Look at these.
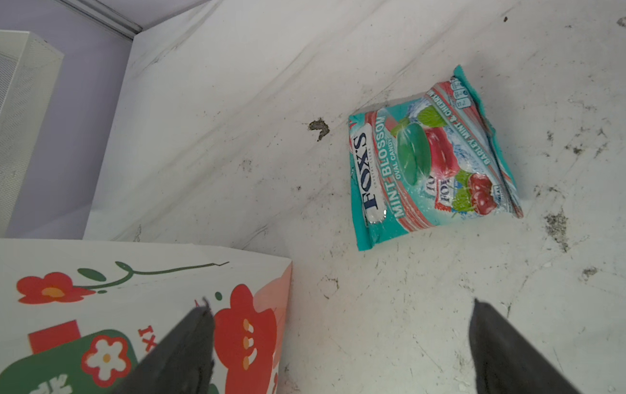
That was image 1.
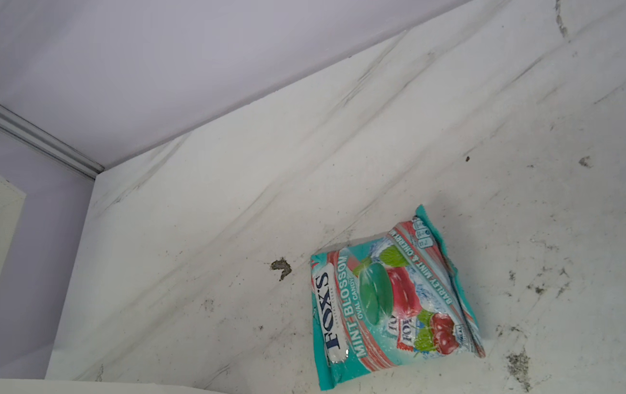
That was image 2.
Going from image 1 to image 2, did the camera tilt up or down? Up
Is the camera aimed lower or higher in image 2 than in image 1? Higher
